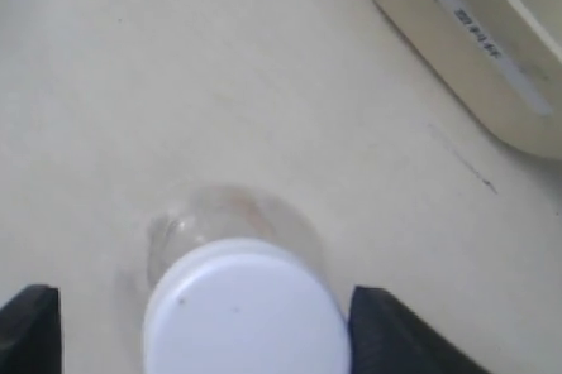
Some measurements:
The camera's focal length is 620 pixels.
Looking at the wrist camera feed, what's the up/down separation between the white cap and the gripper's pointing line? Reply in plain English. In the wrist view, the vertical jog that puts the tool tip in line with the white cap is 0.2 cm down.
